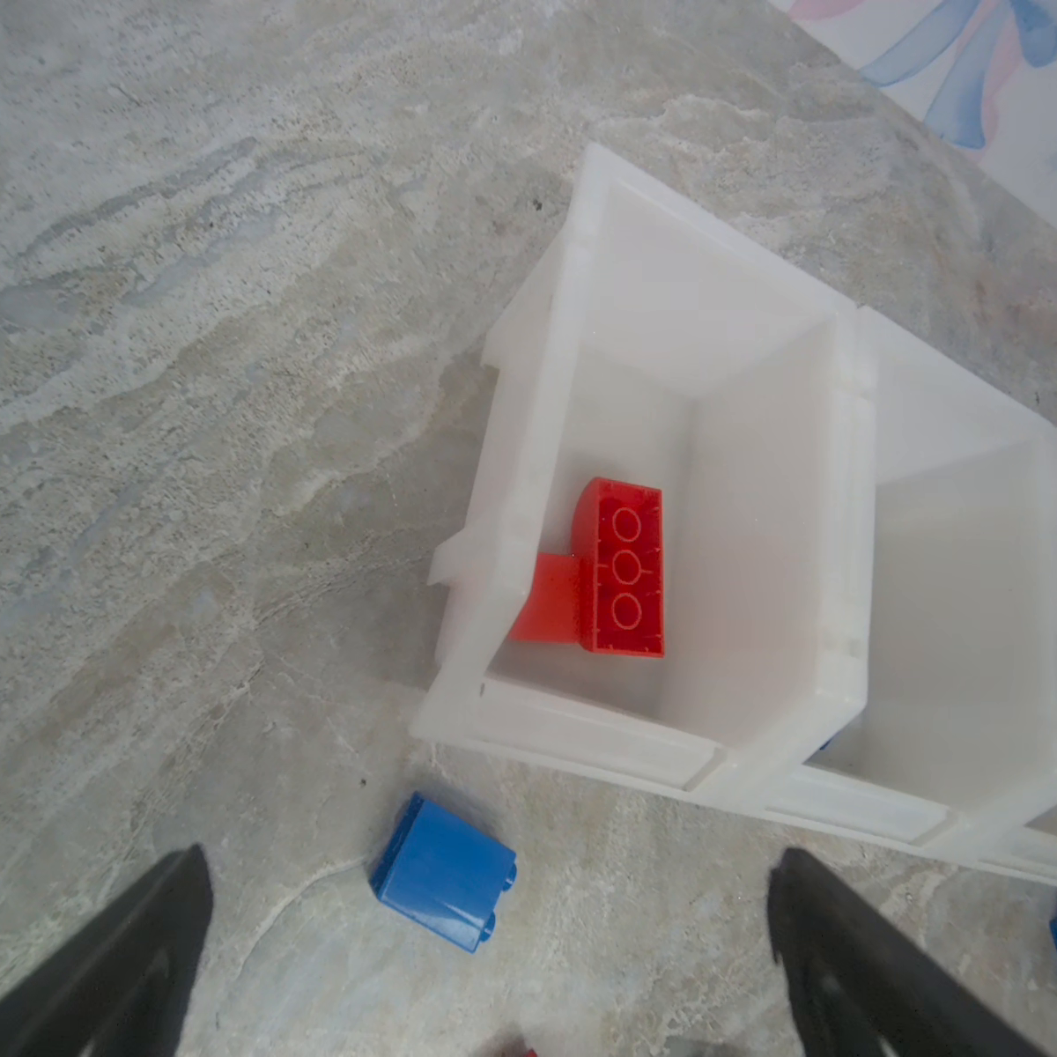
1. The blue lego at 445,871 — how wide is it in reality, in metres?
About 0.04 m
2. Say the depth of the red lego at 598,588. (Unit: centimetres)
About 23 cm
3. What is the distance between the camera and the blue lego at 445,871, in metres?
About 0.19 m
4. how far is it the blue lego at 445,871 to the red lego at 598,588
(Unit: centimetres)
About 11 cm
